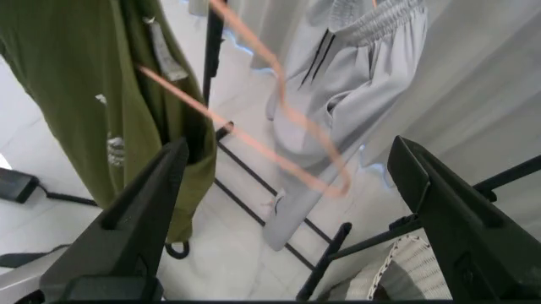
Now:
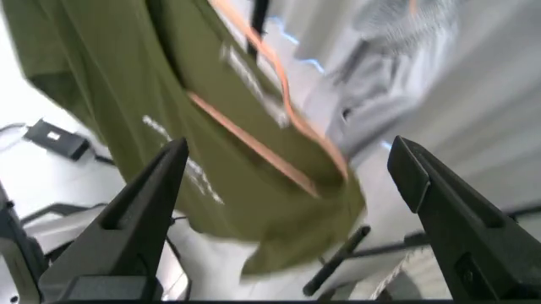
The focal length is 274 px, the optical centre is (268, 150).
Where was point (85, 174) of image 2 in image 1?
[36, 216]
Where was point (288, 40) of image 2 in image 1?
[243, 52]
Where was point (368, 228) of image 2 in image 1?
[349, 225]
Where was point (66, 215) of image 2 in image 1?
[17, 267]
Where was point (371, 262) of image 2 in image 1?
[357, 258]
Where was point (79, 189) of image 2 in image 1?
[30, 234]
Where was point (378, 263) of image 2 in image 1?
[364, 257]
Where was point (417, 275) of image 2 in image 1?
[406, 262]
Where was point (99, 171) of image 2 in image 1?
[53, 211]
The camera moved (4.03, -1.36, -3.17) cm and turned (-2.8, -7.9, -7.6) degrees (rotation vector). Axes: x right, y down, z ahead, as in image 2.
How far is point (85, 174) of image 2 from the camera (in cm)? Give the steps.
In image 1: (36, 216)
Lens distortion: small
With the camera's turn undone = (36, 216) rotated by (2.8, 7.9, 7.6) degrees = (91, 171)
Shift in x = 91 − 85 = 6 px, too small to triangulate
Estimated depth ≈ 108.1 cm
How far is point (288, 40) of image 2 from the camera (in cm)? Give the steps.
In image 1: (243, 52)
Lens distortion: small
With the camera's turn undone = (243, 52) rotated by (2.8, 7.9, 7.6) degrees = (295, 37)
Shift in x = 295 − 288 = 7 px, too small to triangulate
Estimated depth ≈ 166.8 cm
